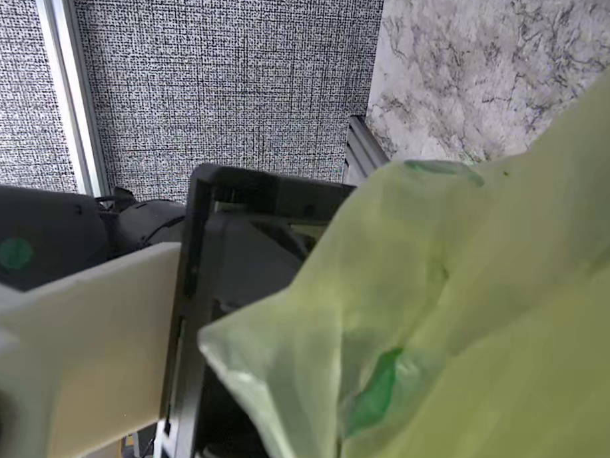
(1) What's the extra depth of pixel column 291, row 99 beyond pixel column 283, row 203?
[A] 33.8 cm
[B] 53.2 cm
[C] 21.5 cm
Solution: B
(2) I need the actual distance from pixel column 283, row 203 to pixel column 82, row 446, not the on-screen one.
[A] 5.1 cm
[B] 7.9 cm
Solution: B
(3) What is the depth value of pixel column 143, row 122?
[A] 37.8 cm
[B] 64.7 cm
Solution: B
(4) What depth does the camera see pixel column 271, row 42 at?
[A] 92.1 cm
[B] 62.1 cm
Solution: B
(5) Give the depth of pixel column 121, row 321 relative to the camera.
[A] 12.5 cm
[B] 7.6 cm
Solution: A
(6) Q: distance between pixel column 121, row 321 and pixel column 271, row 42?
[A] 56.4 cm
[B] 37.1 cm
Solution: A
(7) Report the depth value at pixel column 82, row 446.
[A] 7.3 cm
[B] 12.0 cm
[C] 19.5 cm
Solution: B
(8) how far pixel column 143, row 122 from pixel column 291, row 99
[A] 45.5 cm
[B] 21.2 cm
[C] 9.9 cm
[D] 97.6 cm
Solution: B
